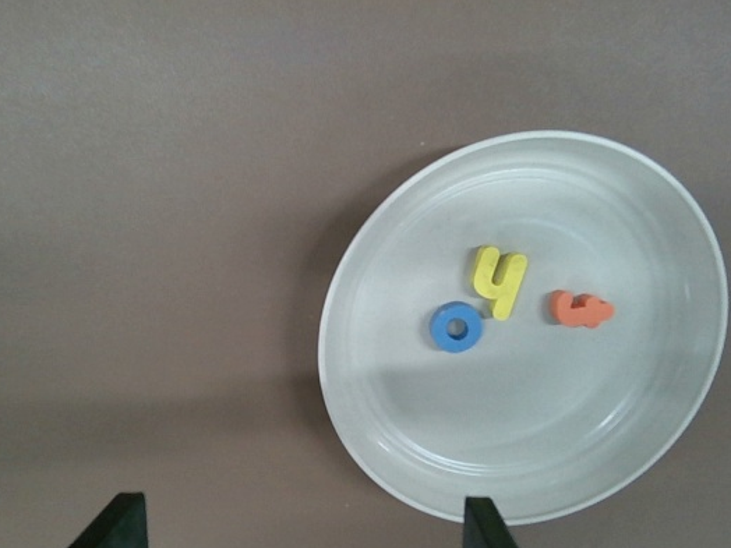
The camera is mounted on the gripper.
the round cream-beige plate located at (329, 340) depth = 0.25m.
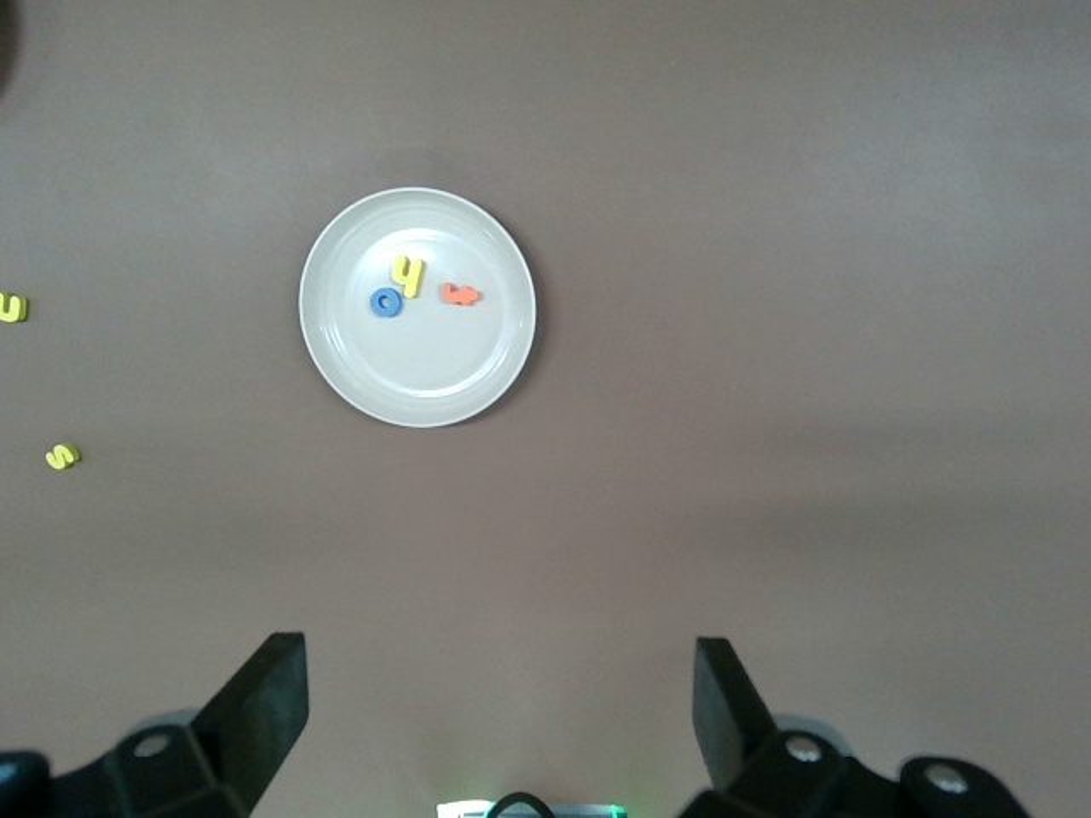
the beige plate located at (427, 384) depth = 0.58m.
